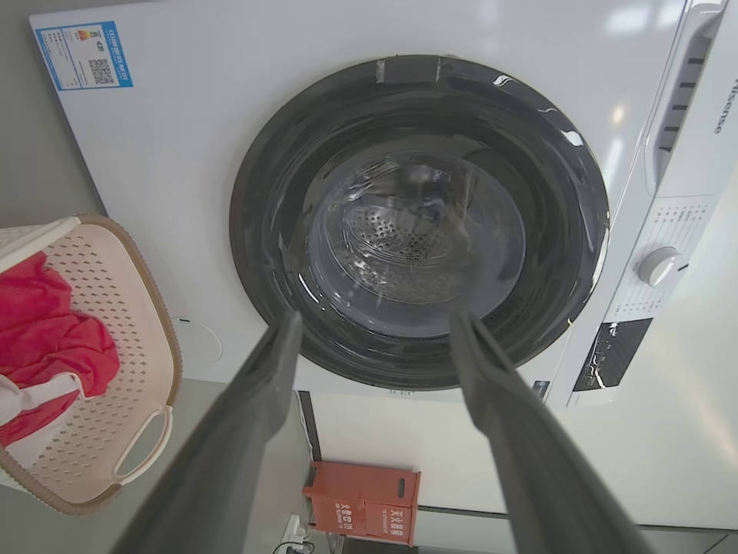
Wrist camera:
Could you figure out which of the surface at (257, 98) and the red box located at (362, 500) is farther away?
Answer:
the red box located at (362, 500)
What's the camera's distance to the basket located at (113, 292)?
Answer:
approximately 526mm
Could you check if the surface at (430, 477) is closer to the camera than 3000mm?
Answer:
yes
